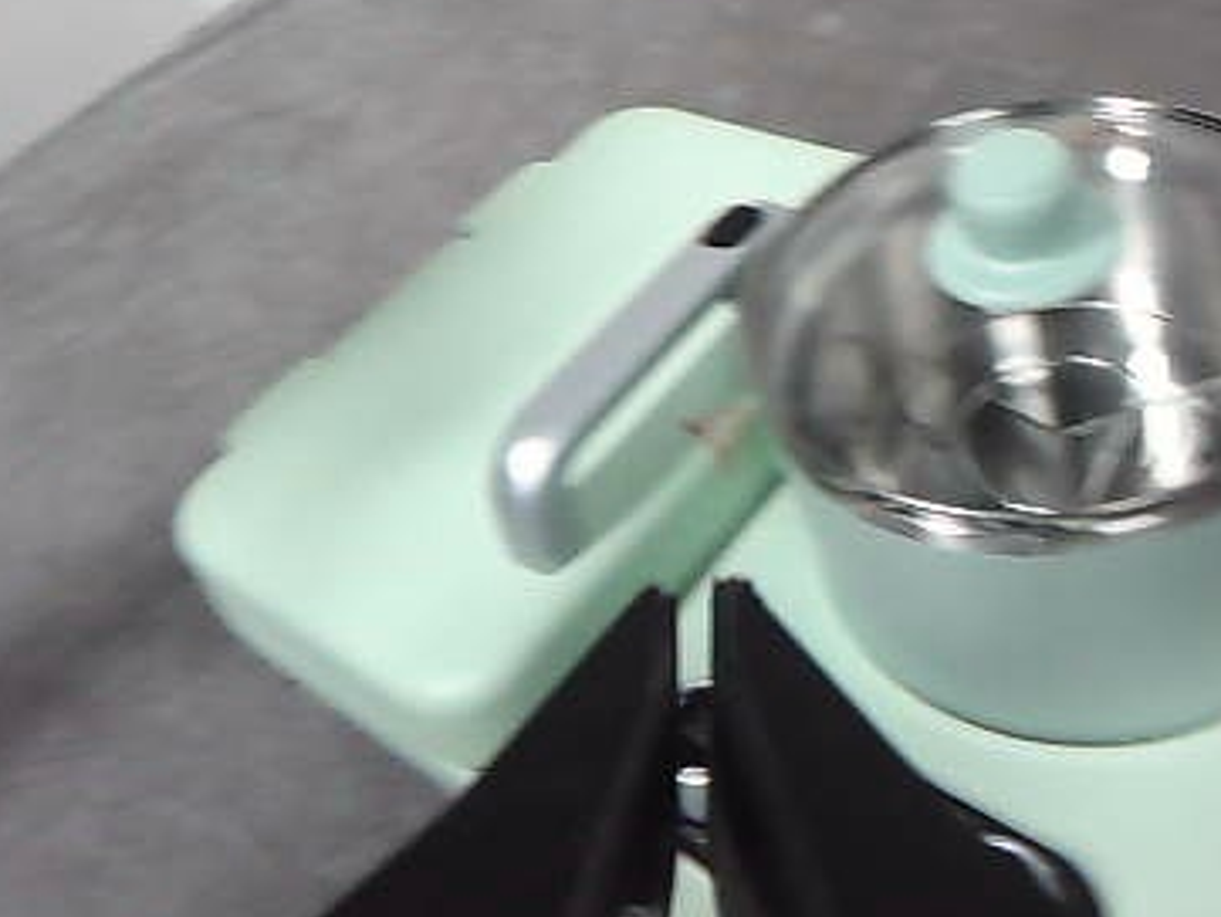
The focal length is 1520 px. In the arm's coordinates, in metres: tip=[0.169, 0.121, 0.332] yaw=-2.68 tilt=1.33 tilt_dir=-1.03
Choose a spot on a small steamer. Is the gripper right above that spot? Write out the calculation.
Small steamer: at (1067, 516)
Where the gripper would land: below the picture
Offset right in the picture ≈ 0.036 m
Offset up in the picture ≈ 0.158 m
Picture right, in the arm's axes = (cos(yaw), sin(yaw)) = (cos(-2.68), sin(-2.68)) = (-0.895, -0.445)
Picture up, in the arm's axes = (-sin(yaw), cos(yaw)) = (0.445, -0.895)
Move = offset right × picture right + offset up × picture up = 0.036 × (-0.895, -0.445) + 0.158 × (0.445, -0.895) = (0.038, -0.157) m
Goal = tip + move = (0.169, 0.121) + (0.038, -0.157) = (0.207, -0.036) m
Length of the move = √(0.038² + (-0.157)²) = 0.162 m
Lined up (within 0.02 m)? 0.162 ≥ 0.02, so no
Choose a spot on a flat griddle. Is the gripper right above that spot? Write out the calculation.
Flat griddle: at (461, 444)
Where the gripper would land: below the picture
Offset right in the picture ≈ -0.140 m
Offset up in the picture ≈ 0.281 m
Picture right, in the arm's axes = (cos(yaw), sin(yaw)) = (cos(-2.68), sin(-2.68)) = (-0.895, -0.445)
Picture up, in the arm's axes = (-sin(yaw), cos(yaw)) = (0.445, -0.895)
Move = offset right × picture right + offset up × picture up = -0.140 × (-0.895, -0.445) + 0.281 × (0.445, -0.895) = (0.250, -0.189) m
Goal = tip + move = (0.169, 0.121) + (0.250, -0.189) = (0.419, -0.068) m
Length of the move = √(0.250² + (-0.189)²) = 0.313 m
Lined up (within 0.02 m)? 0.313 ≥ 0.02, so no
